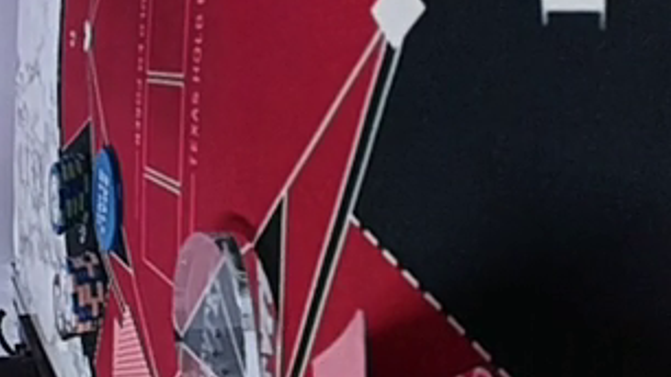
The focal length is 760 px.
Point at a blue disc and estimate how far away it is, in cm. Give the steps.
Pixel: (106, 165)
Opposite edges: (107, 147), (107, 250)
Size in pixels = 250 - 147 = 103 px
True size ≈ 4.8 cm
Depth = focal length * true size / size in pixels = 760 * 4.8 / 103 = 35.4 cm
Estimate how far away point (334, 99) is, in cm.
16.5
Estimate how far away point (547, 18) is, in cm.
11.1
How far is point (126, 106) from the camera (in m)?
0.32
